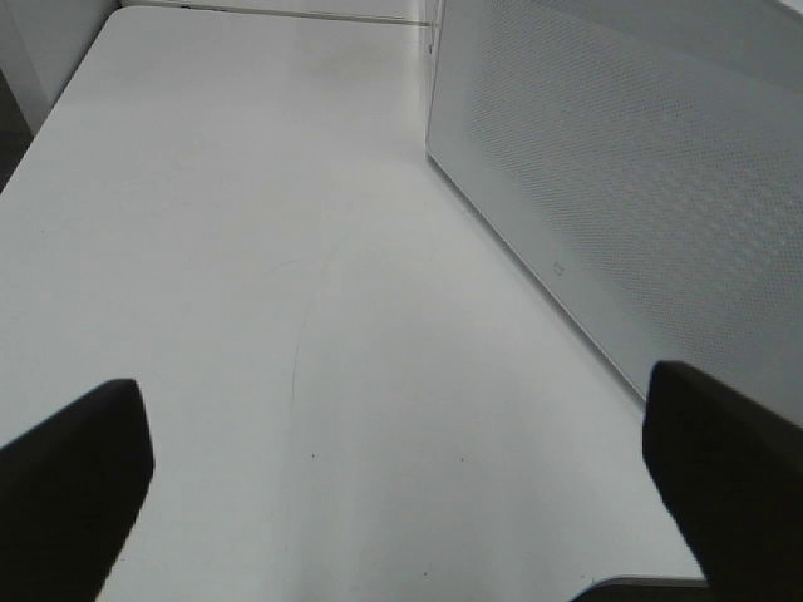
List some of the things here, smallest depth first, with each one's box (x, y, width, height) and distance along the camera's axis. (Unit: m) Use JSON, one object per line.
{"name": "gray metal panel", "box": [428, 0, 375, 423], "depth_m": 0.342}
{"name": "gray metal panel", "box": [0, 0, 119, 133], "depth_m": 0.564}

